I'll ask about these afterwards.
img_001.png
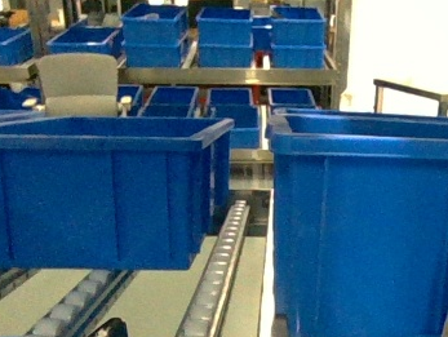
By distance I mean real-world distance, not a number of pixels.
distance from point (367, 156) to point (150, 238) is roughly 366mm
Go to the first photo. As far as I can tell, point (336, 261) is 396mm from the camera.
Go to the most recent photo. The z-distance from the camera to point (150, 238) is 669mm.
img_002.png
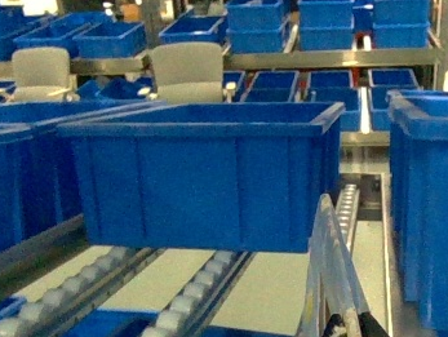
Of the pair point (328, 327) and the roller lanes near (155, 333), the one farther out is the roller lanes near (155, 333).
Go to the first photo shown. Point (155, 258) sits 674mm from the camera.
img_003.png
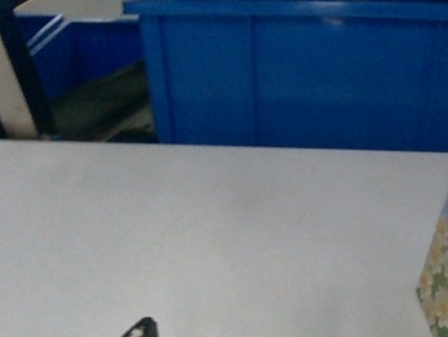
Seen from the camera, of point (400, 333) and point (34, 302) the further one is point (34, 302).
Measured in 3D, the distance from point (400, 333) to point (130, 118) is 643mm.
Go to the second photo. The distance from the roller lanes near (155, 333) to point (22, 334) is 140mm.
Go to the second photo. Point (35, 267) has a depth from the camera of 682mm.
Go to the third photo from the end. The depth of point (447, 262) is 383mm.
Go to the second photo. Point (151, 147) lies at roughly 687mm from the camera.
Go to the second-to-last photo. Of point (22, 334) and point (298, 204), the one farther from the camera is point (298, 204).
